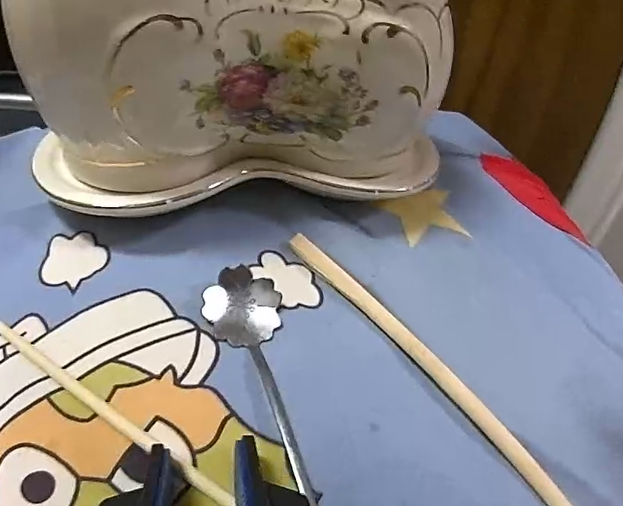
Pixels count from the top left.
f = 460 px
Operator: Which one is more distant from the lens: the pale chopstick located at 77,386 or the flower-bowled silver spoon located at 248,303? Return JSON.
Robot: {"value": "flower-bowled silver spoon"}
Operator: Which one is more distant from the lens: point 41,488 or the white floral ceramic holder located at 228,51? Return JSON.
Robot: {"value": "white floral ceramic holder located at 228,51"}
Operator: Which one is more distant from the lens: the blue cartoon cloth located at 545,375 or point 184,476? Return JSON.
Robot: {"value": "blue cartoon cloth located at 545,375"}
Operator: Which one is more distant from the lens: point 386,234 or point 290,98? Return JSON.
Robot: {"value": "point 386,234"}
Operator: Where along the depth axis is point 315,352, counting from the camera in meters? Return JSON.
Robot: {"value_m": 0.15}
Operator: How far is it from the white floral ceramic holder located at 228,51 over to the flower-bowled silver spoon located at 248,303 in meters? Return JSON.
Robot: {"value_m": 0.09}
